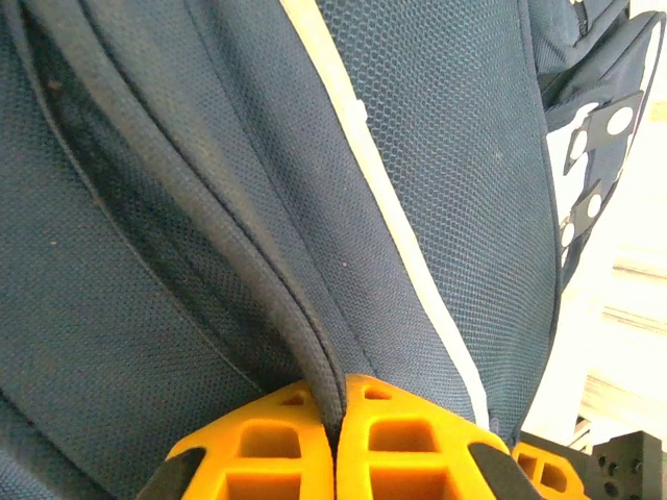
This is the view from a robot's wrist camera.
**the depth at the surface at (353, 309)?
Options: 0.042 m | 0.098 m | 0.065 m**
0.098 m

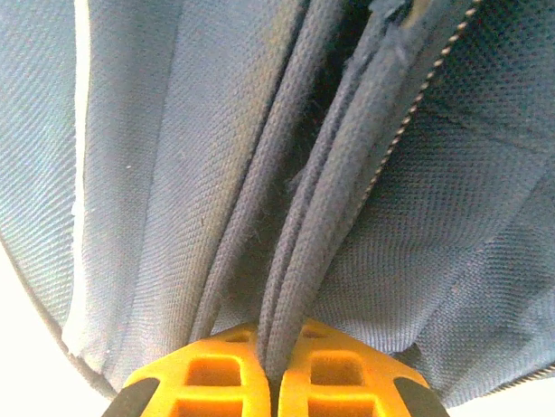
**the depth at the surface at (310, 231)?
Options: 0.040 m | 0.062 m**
0.062 m

